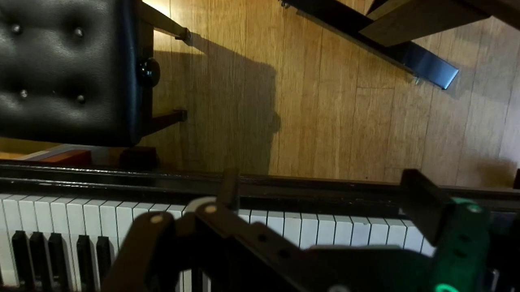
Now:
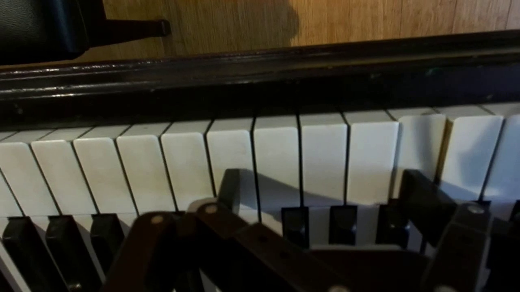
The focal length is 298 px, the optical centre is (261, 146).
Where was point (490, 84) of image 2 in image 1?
[319, 207]
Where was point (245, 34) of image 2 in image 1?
[241, 126]
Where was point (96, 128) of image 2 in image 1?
[171, 205]
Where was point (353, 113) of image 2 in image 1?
[271, 211]
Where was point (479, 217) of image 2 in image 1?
on the gripper
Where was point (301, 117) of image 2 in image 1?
[252, 210]
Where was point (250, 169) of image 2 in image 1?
hidden
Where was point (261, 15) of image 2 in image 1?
[254, 114]
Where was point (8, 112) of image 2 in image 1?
[137, 194]
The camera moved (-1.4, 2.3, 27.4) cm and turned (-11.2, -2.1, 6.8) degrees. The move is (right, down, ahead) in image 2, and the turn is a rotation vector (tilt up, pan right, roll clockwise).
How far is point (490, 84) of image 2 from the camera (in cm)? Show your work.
Same point in image 1: (319, 207)
Lens distortion: small
With the camera's turn undone = (319, 207) rotated by (11.2, 2.1, -6.8) degrees = (333, 140)
Parallax in x = 333 - 490 = -157 px
Pixels from centre = 333 - 261 = 72 px
Depth = (focal length * move right - pixels from centre * move ahead) / parallax = (298 * (-1.4) - 72 * 27.4) / (-157) = (-417.2 - 1972.8) / (-157) = -2390 / (-157) = 15.2 cm
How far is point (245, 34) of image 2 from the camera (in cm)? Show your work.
Same point in image 1: (241, 126)
Lens distortion: small
With the camera's turn undone = (241, 126) rotated by (11.2, 2.1, -6.8) degrees = (246, 68)
Parallax in y = 68 - 34 = 34 px
Pixels from centre = 68 - 146 = -78 px
Depth = (focal length * move down - pixels from centre * move ahead) / parallax = (298 * 2.3 - (-78) * 27.4) / 34 = (685.4 - (-2137.2)) / 34 = 2822.6 / 34 = 83.0 cm
